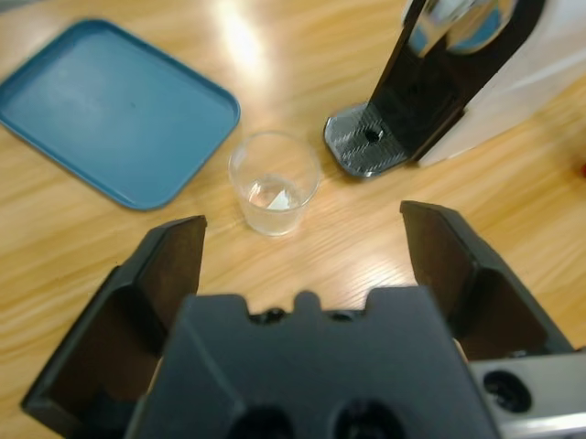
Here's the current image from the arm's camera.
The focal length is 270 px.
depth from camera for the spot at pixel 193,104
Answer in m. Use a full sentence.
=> The z-distance from the camera to the spot at pixel 193,104 is 0.308 m.
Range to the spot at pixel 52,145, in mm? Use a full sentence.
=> The spot at pixel 52,145 sits 276 mm from the camera.
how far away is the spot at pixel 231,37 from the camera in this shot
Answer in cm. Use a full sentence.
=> The z-distance from the camera to the spot at pixel 231,37 is 34.2 cm.
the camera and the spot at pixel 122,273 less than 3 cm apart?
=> no
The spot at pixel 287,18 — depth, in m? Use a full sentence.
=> The depth of the spot at pixel 287,18 is 0.362 m.
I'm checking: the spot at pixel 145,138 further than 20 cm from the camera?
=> yes
